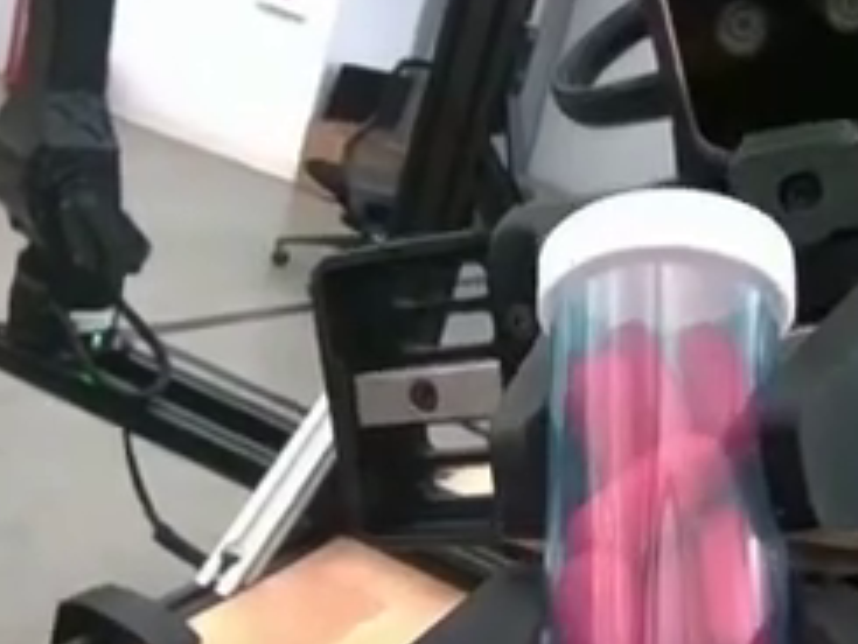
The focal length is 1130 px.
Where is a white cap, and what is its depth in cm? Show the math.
Location: (663, 222)
Edge pixels: (544, 251), (793, 259)
Apparent size = sqrt((793 - 544)**2 + (259 - 251)**2) = 249 px
Physical size ~ 2.6 cm
Distance = focal length * physical size / apparent size = 1130 * 2.6 / 249 = 11.8 cm
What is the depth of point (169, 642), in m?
0.48
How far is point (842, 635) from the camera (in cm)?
9.0
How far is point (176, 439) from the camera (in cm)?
66.3
